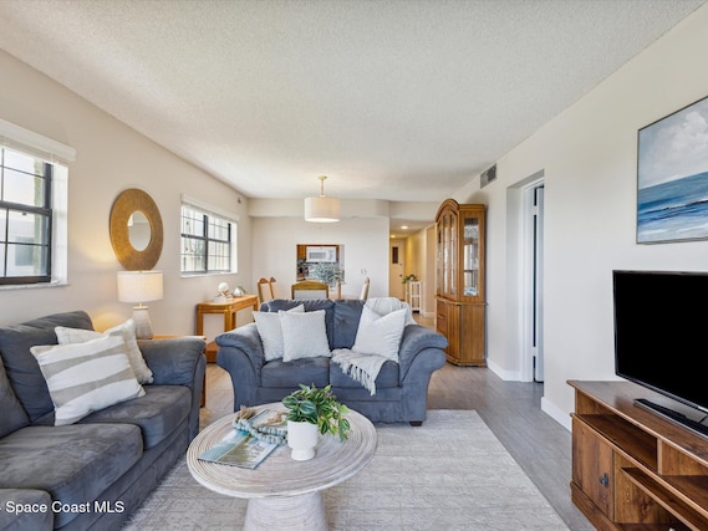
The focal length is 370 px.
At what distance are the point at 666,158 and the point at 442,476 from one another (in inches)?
87.3

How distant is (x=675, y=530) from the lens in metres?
1.60

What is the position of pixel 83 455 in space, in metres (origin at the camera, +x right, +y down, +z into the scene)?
(-1.14, 0.80, 1.56)

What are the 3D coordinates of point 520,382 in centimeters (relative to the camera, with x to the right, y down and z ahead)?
(191, 134, 423)

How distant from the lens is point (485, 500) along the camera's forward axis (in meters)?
2.05

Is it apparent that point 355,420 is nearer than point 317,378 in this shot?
Yes

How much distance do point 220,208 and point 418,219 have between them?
389 centimetres

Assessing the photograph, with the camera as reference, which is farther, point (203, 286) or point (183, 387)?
point (203, 286)

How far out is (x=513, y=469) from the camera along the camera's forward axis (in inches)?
93.1

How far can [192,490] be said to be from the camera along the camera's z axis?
213 cm

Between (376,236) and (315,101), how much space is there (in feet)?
16.0

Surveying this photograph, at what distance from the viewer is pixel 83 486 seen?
1469 mm

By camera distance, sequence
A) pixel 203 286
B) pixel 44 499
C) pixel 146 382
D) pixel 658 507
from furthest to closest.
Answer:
pixel 203 286
pixel 146 382
pixel 658 507
pixel 44 499

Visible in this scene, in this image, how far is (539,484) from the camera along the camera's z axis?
2.22m

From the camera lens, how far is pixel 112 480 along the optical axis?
1638mm

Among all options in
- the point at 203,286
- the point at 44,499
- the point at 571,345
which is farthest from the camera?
the point at 203,286

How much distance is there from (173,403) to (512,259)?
3.72 meters

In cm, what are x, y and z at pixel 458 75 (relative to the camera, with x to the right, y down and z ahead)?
(70, -128, 247)

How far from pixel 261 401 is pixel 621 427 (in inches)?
94.7

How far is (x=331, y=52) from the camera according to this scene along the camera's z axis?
222cm

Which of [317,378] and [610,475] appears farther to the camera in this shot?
[317,378]

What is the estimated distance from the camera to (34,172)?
2603mm

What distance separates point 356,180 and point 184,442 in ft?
13.6
